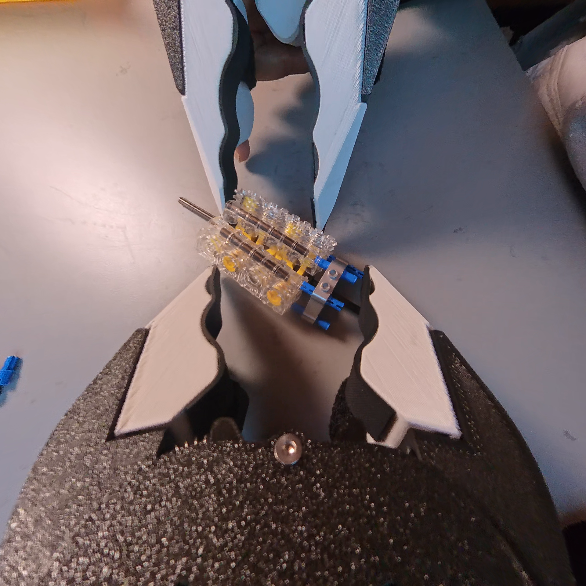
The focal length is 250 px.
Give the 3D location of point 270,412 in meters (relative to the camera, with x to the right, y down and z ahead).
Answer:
(-0.012, 0.065, 0.133)

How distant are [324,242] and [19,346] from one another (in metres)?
0.19

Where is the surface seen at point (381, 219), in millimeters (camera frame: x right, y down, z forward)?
(58, -49, 163)

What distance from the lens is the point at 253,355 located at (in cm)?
14.2

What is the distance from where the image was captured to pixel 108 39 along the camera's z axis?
0.719 ft

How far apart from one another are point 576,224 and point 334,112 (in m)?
0.17

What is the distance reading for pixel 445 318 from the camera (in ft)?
0.47

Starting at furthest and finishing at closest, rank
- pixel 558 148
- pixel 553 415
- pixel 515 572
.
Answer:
pixel 558 148 > pixel 553 415 > pixel 515 572

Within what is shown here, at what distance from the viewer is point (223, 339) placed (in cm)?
14.5

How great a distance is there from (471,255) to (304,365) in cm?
12.4

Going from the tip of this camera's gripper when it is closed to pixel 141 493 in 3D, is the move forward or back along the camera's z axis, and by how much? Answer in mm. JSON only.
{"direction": "back", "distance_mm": 107}

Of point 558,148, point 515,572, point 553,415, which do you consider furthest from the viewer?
point 558,148

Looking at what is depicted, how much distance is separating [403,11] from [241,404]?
0.34 m

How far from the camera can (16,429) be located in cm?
13.5

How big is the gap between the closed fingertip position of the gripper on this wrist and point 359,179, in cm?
8.2

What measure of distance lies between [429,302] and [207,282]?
0.414ft

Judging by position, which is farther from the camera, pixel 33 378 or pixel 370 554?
pixel 33 378

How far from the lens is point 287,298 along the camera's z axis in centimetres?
13.1

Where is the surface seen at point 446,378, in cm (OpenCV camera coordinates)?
(4.5, 2.5, 7.2)

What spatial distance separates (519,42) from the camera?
224 mm

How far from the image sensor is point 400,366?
0.248 ft

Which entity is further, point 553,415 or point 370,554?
point 553,415

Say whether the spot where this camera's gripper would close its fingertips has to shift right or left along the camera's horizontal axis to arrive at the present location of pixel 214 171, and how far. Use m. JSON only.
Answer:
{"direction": "left", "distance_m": 0.042}

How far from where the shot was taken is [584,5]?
0.21 meters

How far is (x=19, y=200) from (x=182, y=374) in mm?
212

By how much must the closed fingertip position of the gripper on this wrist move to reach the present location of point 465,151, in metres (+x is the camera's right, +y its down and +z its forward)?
(0.122, -0.086, 0.021)
